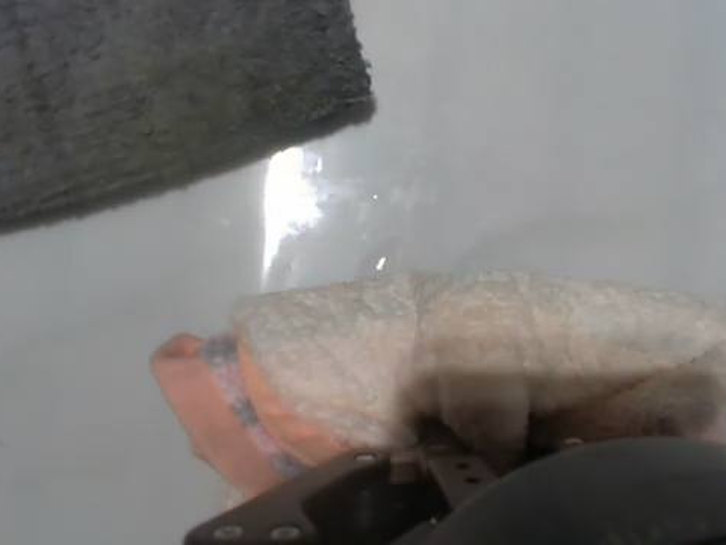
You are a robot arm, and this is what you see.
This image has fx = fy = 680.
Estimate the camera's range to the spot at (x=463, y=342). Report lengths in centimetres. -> 15 cm
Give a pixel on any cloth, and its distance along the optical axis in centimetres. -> (x=477, y=371), 15 cm
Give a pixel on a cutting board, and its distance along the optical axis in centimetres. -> Cutting board not found
